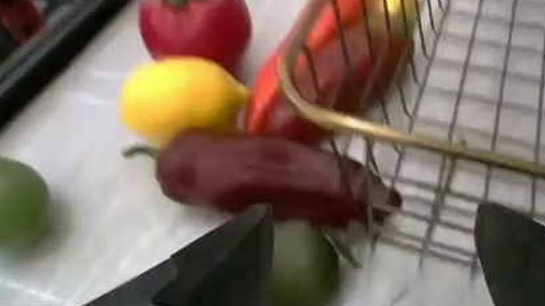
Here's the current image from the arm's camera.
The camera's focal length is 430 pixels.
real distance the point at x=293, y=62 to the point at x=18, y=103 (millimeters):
257
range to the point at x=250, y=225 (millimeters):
92
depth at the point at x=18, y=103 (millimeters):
319
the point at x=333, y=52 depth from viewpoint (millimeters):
264
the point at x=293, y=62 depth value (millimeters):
133
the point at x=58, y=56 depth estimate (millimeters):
337
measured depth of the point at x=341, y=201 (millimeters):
214
